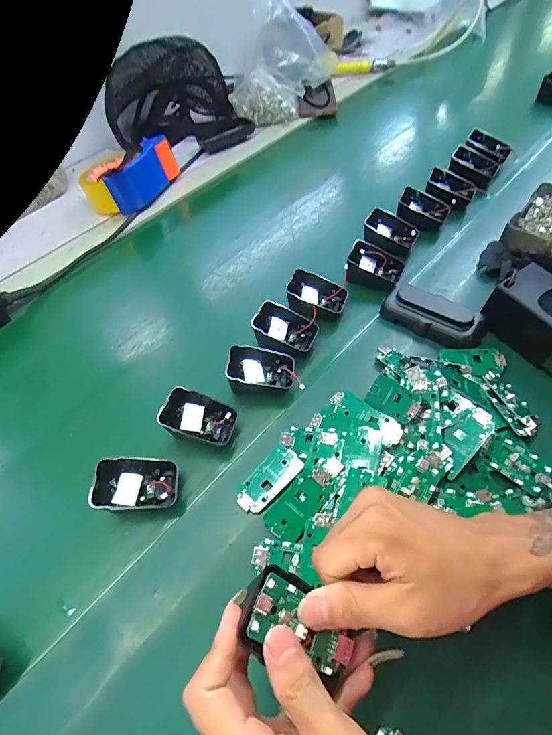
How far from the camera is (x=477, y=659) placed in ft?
0.892

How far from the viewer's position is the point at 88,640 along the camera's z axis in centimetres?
29.9

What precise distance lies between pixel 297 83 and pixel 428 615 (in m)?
0.853

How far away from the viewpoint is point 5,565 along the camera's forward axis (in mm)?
352

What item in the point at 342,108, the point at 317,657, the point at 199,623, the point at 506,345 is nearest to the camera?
the point at 317,657

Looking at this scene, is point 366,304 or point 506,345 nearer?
point 506,345

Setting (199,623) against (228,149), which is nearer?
(199,623)

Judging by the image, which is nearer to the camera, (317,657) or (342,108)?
(317,657)

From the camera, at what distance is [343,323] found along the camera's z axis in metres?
0.466

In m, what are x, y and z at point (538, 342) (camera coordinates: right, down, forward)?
(0.261, -0.025, 0.395)

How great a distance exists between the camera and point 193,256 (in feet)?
2.647

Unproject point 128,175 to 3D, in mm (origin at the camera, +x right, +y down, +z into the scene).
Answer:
(-233, -303, 626)

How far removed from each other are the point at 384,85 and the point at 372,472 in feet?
3.235

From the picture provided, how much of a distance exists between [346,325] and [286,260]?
15.0 centimetres

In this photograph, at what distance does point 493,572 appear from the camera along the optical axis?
220 mm

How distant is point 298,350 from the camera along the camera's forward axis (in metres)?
0.436

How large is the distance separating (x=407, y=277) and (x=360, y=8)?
106.5 centimetres

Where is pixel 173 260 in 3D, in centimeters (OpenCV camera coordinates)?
(-19.4, -20.1, 74.8)

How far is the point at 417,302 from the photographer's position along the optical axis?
43.2cm

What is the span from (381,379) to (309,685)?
25.8 cm

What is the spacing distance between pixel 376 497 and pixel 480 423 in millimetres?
148

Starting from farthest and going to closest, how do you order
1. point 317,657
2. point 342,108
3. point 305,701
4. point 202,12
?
point 342,108
point 202,12
point 317,657
point 305,701

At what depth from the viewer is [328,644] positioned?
0.731 feet
